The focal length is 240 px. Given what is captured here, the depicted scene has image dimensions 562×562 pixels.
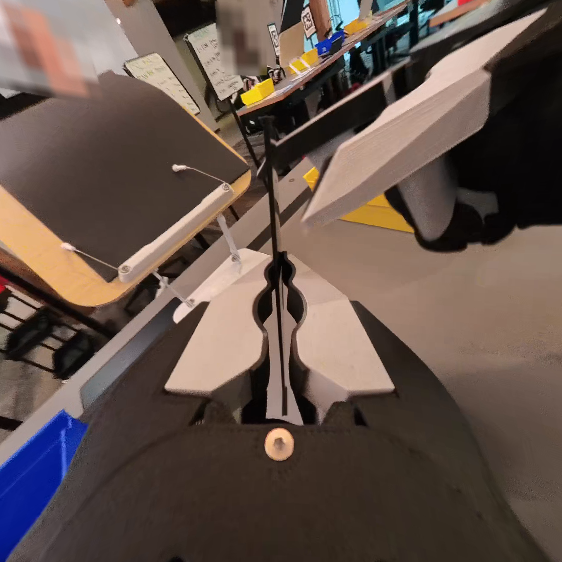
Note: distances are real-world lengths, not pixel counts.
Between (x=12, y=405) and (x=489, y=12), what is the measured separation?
296.3 centimetres

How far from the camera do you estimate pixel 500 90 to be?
0.07m

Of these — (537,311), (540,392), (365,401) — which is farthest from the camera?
(537,311)

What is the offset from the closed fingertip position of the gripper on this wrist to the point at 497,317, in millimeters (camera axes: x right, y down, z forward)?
(237, 56, 106)

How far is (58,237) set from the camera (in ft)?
1.06

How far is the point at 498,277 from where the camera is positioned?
28.6cm

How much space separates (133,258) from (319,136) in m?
0.28

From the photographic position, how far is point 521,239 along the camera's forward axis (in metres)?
0.31

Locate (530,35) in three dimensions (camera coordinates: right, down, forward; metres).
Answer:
(0.070, -0.068, 0.066)

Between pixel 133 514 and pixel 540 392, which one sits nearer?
pixel 133 514

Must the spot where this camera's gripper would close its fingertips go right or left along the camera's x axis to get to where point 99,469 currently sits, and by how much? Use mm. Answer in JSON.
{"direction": "left", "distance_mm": 38}

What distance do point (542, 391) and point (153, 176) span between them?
52.9 cm

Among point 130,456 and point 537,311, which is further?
point 537,311

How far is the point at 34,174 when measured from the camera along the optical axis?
342mm

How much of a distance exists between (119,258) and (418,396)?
0.38m

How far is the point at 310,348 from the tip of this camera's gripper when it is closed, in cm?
8.6

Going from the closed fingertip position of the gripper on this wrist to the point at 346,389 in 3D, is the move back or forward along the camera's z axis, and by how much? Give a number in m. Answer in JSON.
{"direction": "back", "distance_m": 0.088}

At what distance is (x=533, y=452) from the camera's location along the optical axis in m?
0.19

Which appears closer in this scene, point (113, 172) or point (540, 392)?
point (540, 392)

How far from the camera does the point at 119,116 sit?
0.40m

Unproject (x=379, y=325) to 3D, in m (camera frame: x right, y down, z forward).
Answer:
(0.035, 0.016, 0.084)

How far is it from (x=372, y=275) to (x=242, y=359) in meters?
0.33

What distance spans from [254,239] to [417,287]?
0.38m

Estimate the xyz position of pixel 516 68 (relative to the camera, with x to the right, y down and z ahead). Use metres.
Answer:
(0.067, -0.060, 0.067)

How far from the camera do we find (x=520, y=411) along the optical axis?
0.669 ft

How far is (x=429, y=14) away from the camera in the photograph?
12.759 feet

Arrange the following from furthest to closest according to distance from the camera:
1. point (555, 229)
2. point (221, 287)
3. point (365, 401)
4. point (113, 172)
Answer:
point (221, 287) > point (113, 172) > point (555, 229) > point (365, 401)
